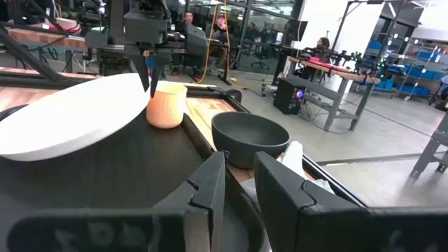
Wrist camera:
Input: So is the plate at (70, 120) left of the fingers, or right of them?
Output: left
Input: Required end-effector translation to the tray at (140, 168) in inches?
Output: left 5.8in, then down 5.7in, then forward 9.2in
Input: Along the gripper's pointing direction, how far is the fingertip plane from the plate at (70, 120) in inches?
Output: approximately 11.9in
